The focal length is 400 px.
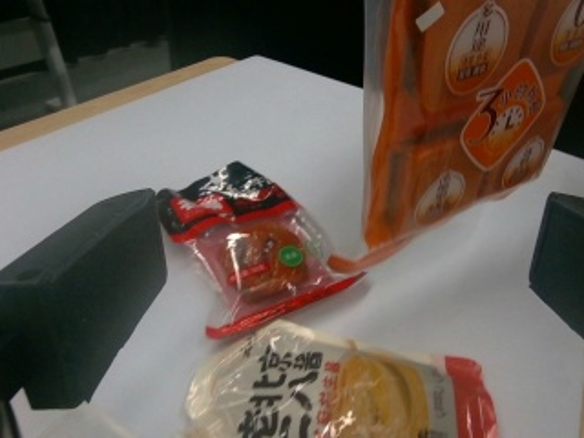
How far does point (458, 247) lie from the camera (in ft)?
1.05

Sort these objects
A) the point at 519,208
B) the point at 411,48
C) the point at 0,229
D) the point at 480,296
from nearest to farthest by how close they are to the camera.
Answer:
the point at 411,48 < the point at 480,296 < the point at 0,229 < the point at 519,208

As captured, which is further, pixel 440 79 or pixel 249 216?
pixel 249 216

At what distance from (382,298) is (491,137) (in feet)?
0.42

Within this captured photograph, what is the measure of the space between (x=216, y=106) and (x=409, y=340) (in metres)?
0.36

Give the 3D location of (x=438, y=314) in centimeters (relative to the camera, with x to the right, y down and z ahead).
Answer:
(10.2, 6.7, 26.8)

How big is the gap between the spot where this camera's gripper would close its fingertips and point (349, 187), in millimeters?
271

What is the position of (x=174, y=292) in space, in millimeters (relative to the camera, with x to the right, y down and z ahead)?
(-79, 50, 275)

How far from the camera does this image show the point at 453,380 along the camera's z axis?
21.6 centimetres

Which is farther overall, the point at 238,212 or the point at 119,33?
the point at 119,33

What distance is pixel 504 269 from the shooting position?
0.992ft

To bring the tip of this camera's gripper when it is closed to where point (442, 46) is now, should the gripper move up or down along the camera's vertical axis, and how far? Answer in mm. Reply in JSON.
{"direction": "up", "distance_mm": 82}

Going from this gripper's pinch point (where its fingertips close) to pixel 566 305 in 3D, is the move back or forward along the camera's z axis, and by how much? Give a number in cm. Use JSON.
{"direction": "back", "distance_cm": 3.8}

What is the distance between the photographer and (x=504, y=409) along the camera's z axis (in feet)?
0.71

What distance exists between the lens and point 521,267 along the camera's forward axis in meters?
0.30

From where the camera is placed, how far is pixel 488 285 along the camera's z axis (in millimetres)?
290

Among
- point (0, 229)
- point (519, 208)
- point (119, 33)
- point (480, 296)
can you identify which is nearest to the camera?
point (480, 296)

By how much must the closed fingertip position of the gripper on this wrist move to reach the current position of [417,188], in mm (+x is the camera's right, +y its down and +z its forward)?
(55, -20, 115)

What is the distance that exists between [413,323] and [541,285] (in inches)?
7.63

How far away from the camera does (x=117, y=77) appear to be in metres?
2.06

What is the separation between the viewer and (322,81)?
0.57 meters

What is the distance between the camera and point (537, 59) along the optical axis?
19.9 cm

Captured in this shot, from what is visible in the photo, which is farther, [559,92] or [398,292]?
[398,292]

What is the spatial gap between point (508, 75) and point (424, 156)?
0.195ft

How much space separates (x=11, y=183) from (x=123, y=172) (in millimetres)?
88

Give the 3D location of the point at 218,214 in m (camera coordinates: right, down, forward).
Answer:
(-0.055, -0.003, 0.305)

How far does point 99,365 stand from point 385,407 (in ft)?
0.56
